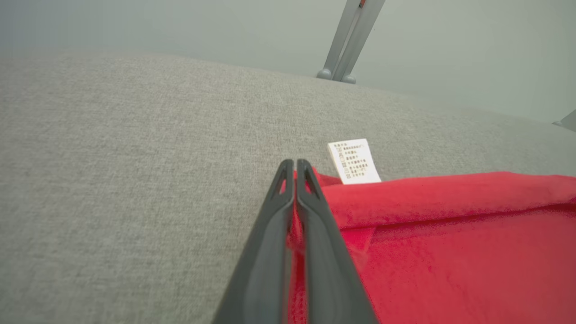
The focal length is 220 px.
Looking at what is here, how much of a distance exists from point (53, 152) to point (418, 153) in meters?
0.282

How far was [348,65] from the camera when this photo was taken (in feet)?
1.877

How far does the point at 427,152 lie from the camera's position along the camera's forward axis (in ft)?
0.693

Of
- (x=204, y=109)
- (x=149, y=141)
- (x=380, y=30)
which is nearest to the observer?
(x=149, y=141)

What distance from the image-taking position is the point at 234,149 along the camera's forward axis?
161 millimetres

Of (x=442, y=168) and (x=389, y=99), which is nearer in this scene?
(x=442, y=168)

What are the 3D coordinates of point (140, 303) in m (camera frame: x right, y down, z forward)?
(-0.067, 0.067, 0.093)

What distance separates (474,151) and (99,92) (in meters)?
0.365

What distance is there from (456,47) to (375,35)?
22.4 cm

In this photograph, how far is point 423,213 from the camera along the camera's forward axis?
0.129 meters

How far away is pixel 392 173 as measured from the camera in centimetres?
18.0

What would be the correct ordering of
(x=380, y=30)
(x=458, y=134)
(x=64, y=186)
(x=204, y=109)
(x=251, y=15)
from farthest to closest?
(x=380, y=30)
(x=251, y=15)
(x=458, y=134)
(x=204, y=109)
(x=64, y=186)

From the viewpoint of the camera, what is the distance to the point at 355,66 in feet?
1.874

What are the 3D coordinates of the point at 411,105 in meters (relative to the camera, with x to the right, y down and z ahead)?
(0.154, -0.062, 0.279)

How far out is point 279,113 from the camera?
0.202 meters

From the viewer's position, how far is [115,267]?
9.9 cm

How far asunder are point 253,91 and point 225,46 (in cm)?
36.7

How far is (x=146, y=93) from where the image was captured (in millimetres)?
184

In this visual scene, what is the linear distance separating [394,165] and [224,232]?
0.145 m

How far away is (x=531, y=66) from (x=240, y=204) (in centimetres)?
91.0

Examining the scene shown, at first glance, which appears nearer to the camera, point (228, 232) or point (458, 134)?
point (228, 232)

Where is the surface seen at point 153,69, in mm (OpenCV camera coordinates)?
(-136, -83, 212)

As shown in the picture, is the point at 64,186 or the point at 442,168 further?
the point at 442,168
